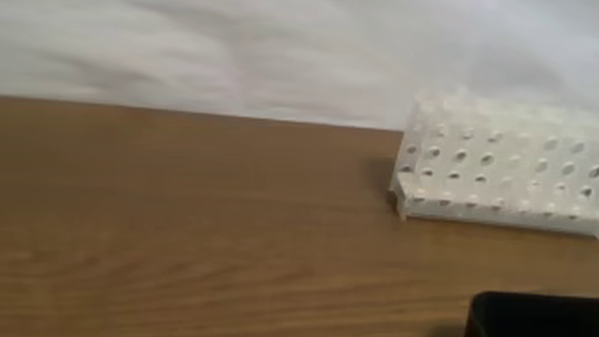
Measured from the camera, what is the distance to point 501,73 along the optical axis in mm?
657

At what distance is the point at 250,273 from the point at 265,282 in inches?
0.50

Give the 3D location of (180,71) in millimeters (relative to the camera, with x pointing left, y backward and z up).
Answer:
(123, -607, 99)

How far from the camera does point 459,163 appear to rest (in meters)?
0.485

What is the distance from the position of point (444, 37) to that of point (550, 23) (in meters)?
0.105

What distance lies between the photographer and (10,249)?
37.8cm

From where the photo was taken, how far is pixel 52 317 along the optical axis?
33.2cm

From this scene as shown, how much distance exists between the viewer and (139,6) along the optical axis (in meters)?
0.570

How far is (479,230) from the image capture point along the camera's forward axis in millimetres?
510

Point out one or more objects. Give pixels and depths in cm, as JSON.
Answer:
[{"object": "rack", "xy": [514, 165], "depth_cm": 49.2}]

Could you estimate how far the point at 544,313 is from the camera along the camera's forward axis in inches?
14.36

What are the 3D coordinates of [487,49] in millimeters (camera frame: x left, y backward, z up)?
(-187, -641, 120)

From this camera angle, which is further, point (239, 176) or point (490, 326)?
point (239, 176)

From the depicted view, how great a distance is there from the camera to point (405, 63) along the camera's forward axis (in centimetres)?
63.7

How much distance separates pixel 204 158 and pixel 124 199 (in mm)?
102

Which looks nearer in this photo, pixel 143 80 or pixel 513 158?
pixel 513 158

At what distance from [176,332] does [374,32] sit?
38.7cm

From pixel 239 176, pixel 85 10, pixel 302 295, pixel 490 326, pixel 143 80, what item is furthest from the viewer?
pixel 143 80
